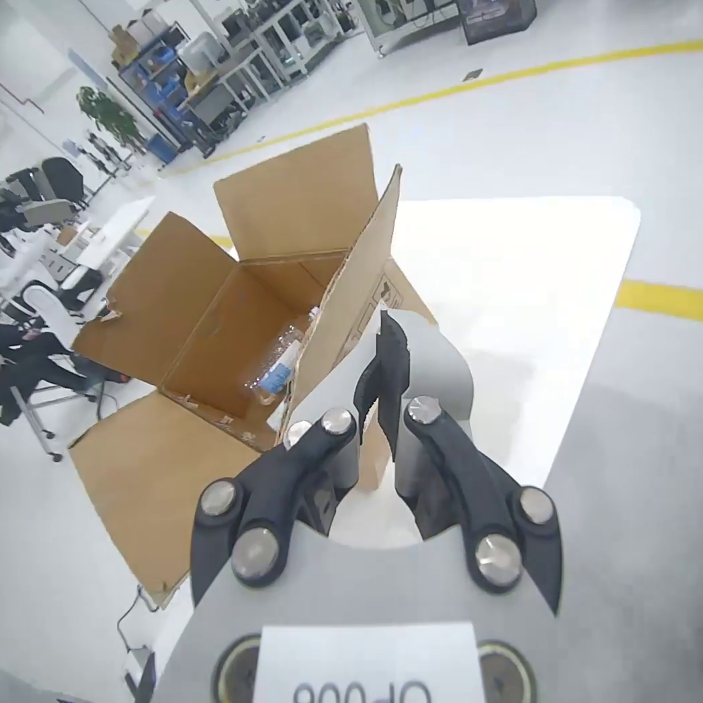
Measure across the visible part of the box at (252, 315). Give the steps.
True size ≈ 40.7 cm
Edges: (86, 489), (375, 187)
Size in pixels = sqrt((375 - 86)^2 + (489 - 187)^2) = 418 px
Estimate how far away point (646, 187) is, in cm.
109.8
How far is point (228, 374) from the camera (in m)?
0.533
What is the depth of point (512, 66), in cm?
193.5
